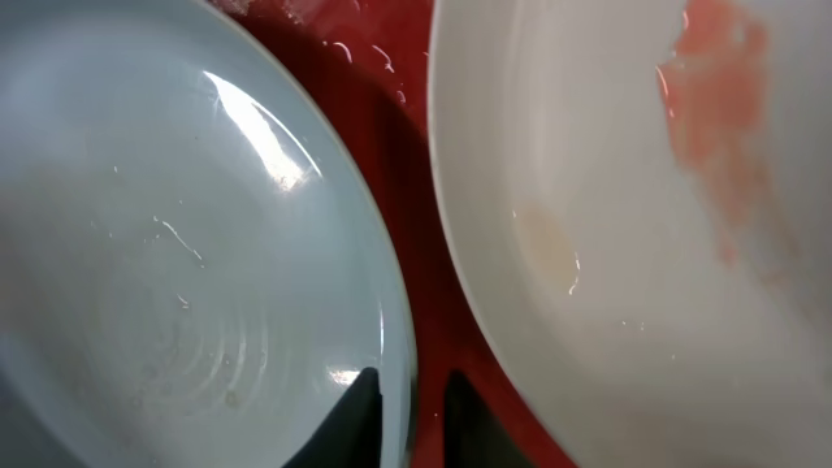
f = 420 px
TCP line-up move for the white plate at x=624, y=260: 0.05 meters right, 0.03 meters up
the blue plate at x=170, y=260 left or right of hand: Left
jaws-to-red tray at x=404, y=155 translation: 0.00 meters left, 0.05 meters up, 0.03 meters forward
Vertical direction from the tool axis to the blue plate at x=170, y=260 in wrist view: Up
